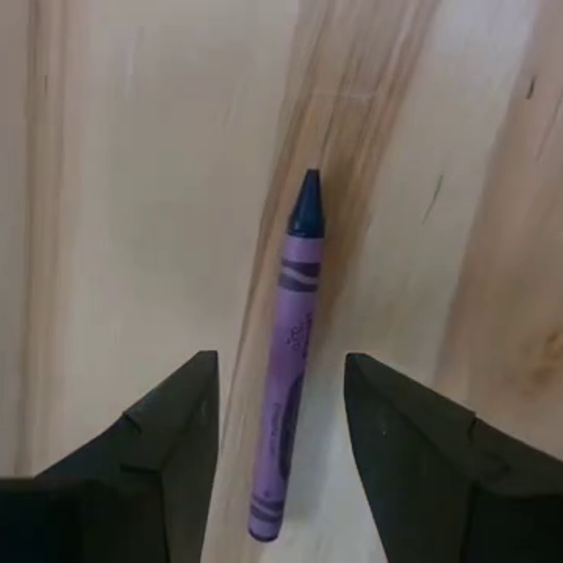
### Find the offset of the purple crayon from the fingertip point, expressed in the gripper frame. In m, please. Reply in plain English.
Travel 0.004 m to the right, 0.029 m up and 0.006 m forward.

